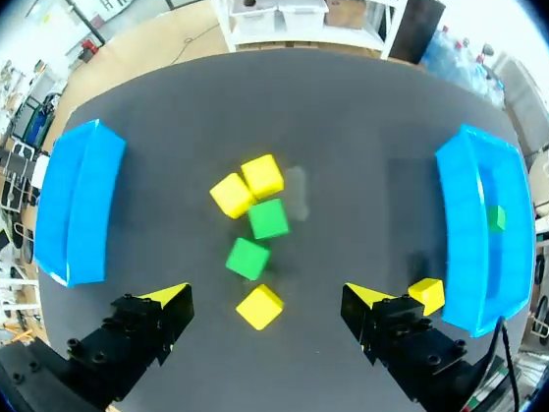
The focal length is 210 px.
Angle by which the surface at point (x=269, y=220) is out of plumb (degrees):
88
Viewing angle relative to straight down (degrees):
13
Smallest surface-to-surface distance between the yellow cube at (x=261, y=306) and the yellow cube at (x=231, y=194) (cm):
6.6
